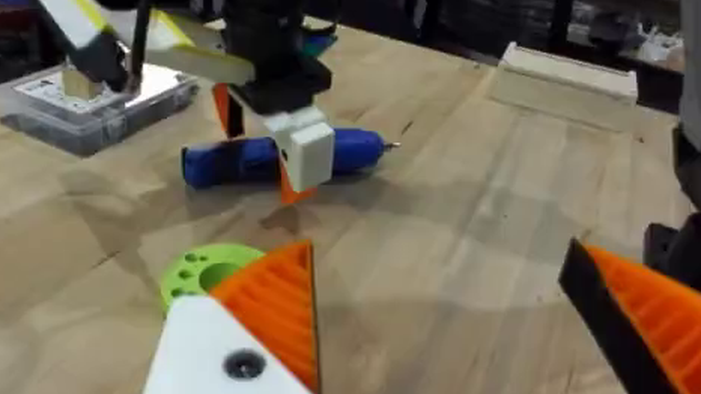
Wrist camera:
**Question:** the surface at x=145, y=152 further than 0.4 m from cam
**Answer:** Yes

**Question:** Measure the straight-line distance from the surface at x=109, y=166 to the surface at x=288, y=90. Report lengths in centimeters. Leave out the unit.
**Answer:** 22.2

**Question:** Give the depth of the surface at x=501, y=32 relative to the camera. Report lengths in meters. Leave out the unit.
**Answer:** 1.855

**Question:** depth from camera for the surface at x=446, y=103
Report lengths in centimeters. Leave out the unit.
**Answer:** 78.0

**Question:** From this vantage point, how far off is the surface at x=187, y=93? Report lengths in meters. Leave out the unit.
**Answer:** 0.636

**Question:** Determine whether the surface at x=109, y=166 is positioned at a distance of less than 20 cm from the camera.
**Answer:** No

